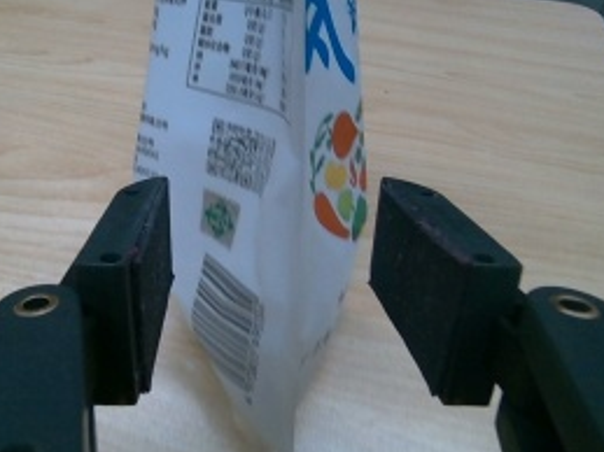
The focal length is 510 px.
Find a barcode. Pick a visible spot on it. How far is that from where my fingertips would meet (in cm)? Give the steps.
Where the fingertips would meet: at (272, 229), depth ≈ 11.2 cm
Barcode: at (241, 147), depth ≈ 12.2 cm
Forward = object depth - fingertip depth = 12.2 - 11.2 = 1.0 cm
Right of the fingertips ≈ -0.7 cm
Down from the fingertips ≈ -1.9 cm
Distance = √(forward² + right² + down²) = √(1.0² + (-0.7)² + (-1.9)²) = 2.3 cm
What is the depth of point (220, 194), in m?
0.13
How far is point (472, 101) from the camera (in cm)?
29.3
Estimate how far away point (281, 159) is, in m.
0.11
